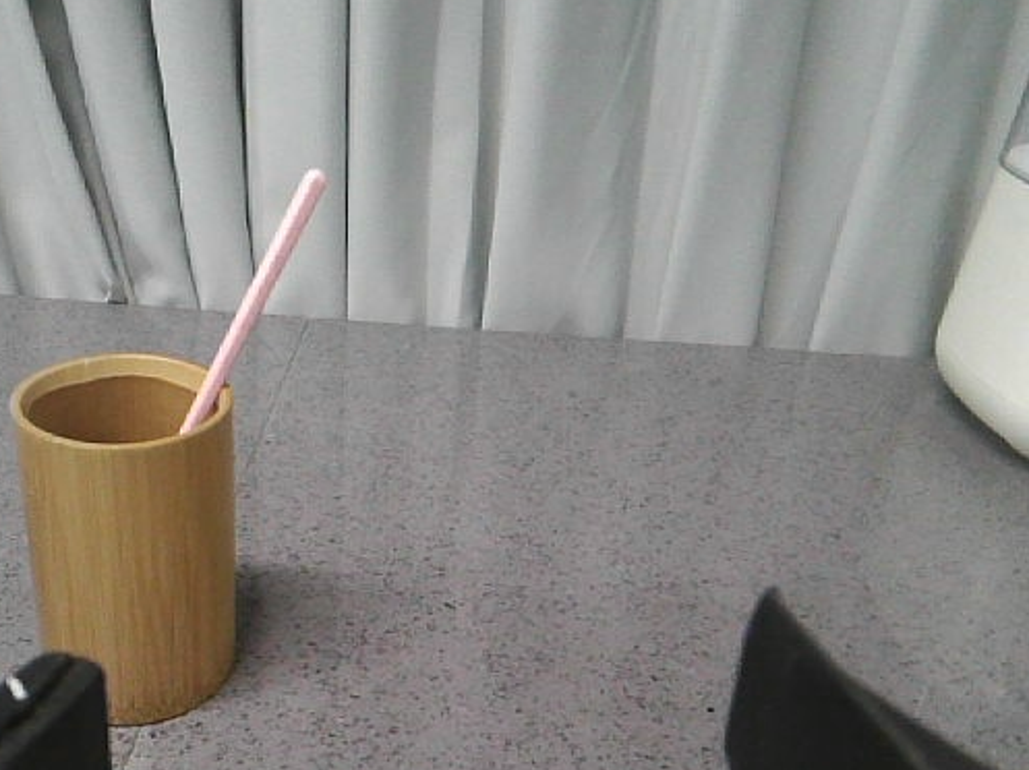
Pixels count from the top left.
To grasp the tan bamboo holder, what opening width is needed? Answer in mm. Leave out the unit. 77
Of the white container and the pale pink chopstick, which sits deeper in the scene? white container
How far away does the tan bamboo holder sit from the point where this was shot? Answer in mm. Leave out the unit. 376
Give me the longest visible dimension of the tan bamboo holder. Answer in mm. Leave out the unit. 151
